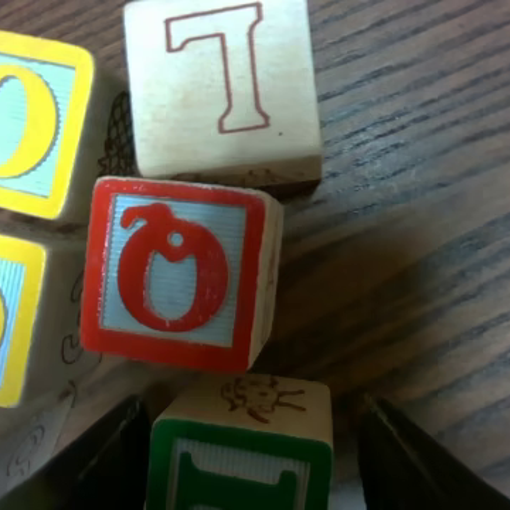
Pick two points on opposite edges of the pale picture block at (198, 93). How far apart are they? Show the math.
True size: about 2.9 cm
Edges: (132, 100), (313, 83)
Apparent size = sqrt((313 - 132)^2 + (100 - 83)^2) = 182 px
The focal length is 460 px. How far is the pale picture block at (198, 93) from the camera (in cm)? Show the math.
Depth = focal length * true size / apparent size = 460 * 2.9 / 182 = 7.3 cm
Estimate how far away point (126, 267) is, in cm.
7.6
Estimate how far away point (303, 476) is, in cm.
6.9
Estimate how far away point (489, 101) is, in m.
0.095
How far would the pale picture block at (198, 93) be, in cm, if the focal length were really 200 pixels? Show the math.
Depth = focal length * true size / apparent size = 200 * 2.9 / 182 = 3.2 cm
